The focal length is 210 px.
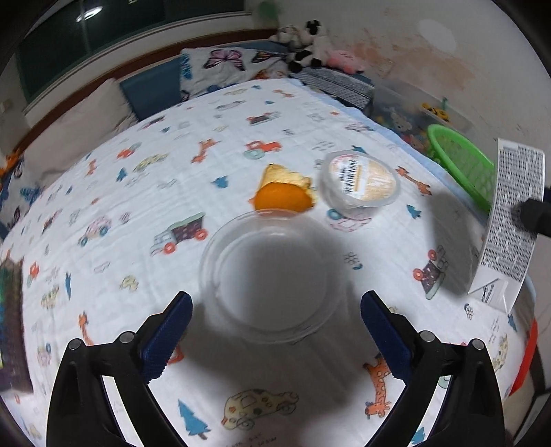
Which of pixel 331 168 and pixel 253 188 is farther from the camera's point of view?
pixel 253 188

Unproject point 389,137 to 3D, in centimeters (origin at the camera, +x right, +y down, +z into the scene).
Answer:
(16.9, -14.2, 25.6)

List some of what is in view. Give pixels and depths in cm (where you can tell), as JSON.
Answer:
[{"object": "sheet", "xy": [172, 172], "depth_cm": 21.6}, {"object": "yellowish scrap", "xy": [280, 175], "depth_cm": 17.7}, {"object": "clear plastic lid", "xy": [271, 275]}, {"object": "small round tub", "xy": [360, 184], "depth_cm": 16.2}]

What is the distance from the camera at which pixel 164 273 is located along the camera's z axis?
149 mm

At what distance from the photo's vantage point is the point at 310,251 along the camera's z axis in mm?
159

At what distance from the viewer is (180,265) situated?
15.3 cm

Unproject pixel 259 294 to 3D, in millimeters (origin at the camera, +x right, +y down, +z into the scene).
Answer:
(-11, 42, 141)

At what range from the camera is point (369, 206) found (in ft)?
0.501

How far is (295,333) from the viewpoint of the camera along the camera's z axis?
4.97 inches

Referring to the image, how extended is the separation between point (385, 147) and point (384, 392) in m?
0.275

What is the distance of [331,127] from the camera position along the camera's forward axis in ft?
0.867

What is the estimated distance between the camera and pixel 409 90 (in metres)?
0.697

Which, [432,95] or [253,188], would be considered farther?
[432,95]

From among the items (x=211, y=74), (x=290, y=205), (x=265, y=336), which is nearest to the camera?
(x=265, y=336)

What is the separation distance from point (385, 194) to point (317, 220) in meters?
0.061

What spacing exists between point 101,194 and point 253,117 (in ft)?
0.792

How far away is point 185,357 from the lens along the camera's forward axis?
11.5cm

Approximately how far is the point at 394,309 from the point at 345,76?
110.6cm
